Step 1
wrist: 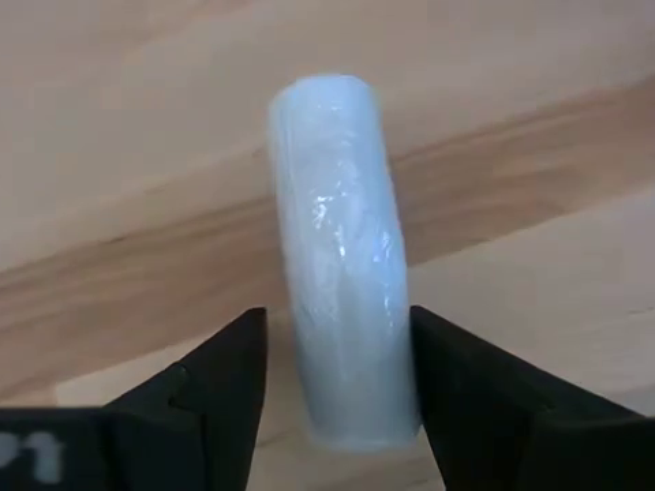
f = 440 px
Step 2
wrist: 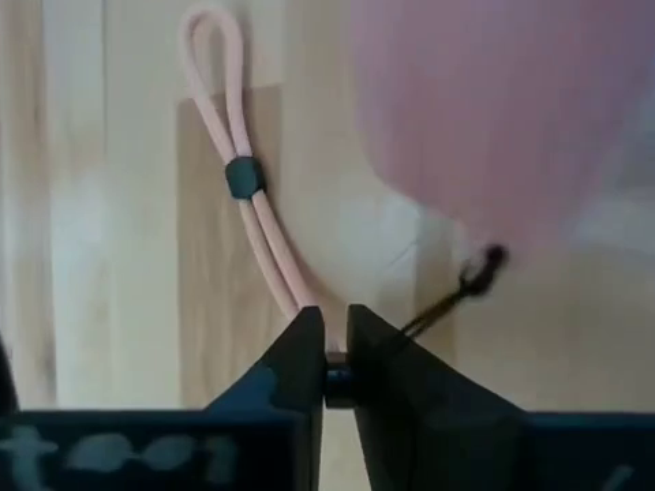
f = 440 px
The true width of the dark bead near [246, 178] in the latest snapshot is 12 millimeters.
